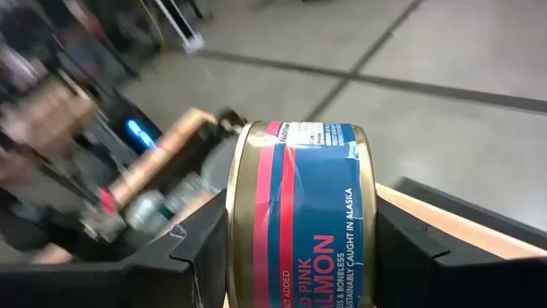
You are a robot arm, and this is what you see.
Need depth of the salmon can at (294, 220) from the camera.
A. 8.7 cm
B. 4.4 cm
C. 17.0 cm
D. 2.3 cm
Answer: A
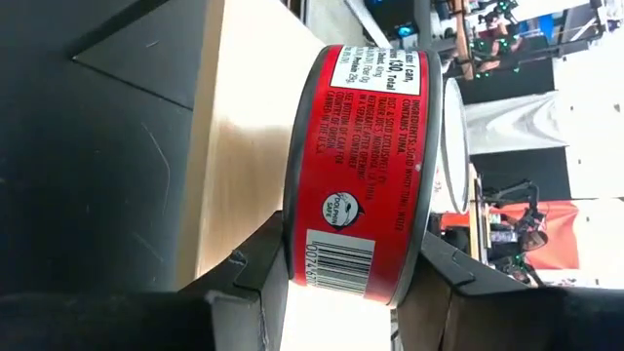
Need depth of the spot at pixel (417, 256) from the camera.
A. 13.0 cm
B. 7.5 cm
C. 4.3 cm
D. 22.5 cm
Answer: B
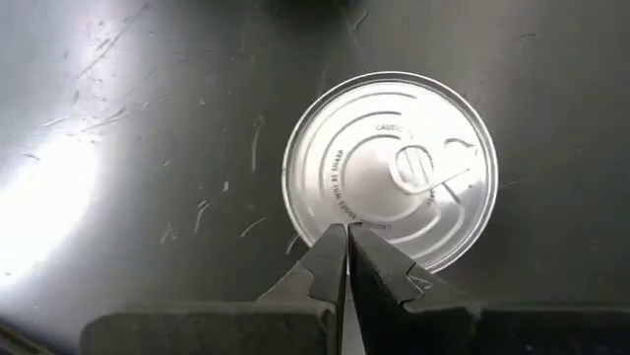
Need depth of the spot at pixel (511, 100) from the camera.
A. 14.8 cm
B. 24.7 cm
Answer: A
